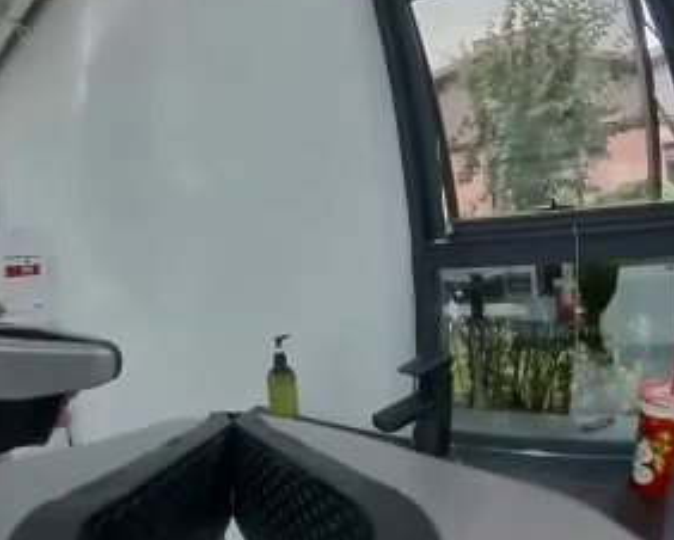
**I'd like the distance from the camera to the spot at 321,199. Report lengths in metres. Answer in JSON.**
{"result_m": 0.811}

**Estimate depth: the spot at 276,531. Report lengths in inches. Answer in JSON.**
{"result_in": 3.4}

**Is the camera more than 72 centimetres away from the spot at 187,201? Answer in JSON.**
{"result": true}

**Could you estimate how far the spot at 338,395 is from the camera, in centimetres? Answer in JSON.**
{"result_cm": 82.9}

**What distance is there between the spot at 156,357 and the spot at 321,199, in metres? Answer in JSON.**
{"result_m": 0.783}

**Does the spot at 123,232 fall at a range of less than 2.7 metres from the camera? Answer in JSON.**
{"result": true}

